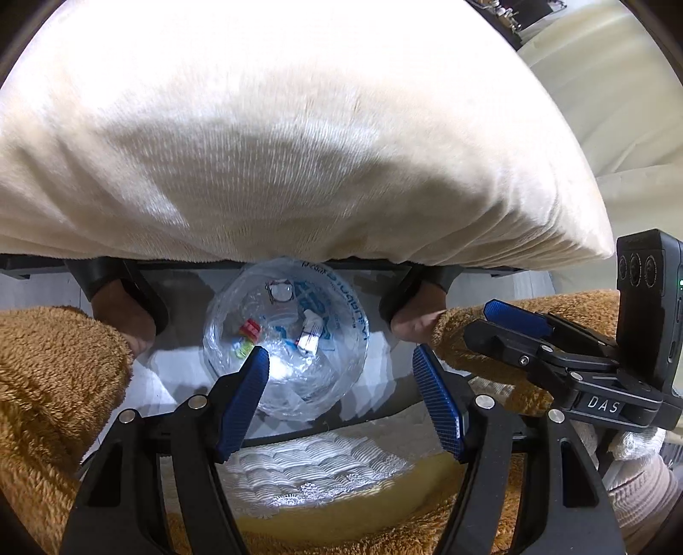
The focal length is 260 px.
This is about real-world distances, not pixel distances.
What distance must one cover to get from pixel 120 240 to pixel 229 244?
0.232ft

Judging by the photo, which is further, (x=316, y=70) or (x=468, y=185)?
(x=468, y=185)

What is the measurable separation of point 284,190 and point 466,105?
0.118m

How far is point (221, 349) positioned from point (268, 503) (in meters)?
0.204

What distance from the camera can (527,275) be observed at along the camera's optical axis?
3.332 ft

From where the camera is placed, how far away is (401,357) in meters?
0.627

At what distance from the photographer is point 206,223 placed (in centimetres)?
12.3

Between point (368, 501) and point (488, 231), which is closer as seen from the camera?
point (488, 231)

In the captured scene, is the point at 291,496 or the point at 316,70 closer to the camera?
the point at 316,70

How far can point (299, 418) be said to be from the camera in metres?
0.344

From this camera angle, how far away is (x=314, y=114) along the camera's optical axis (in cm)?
8.4

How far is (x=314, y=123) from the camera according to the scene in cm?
8.5

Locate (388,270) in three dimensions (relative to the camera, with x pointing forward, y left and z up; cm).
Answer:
(64.4, -11.3, 3.6)

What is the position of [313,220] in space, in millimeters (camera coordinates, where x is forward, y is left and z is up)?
(140, 16, 35)

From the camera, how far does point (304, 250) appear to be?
0.185 m

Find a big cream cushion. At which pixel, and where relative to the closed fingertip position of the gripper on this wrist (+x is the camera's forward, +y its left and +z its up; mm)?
(298, 149), offset (-40, 17, 87)

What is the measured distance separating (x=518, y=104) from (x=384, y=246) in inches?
7.97

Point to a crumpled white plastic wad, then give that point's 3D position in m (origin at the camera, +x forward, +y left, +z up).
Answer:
(278,366), at (0.472, 0.123, -0.155)

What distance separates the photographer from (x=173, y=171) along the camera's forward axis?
0.081m

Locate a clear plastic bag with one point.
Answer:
[350,341]
